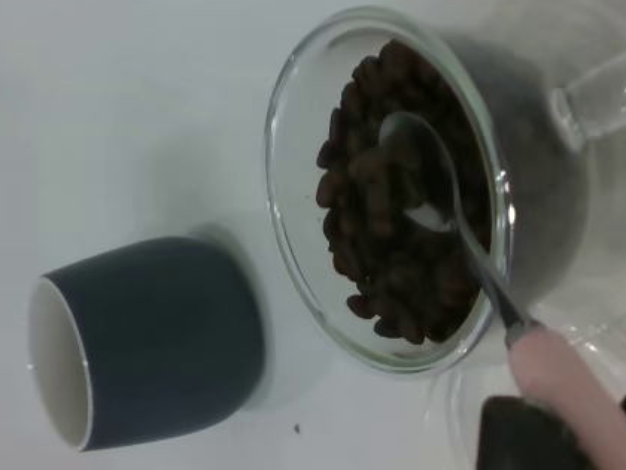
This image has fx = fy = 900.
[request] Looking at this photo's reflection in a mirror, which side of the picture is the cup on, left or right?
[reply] right
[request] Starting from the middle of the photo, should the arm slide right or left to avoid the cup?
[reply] right
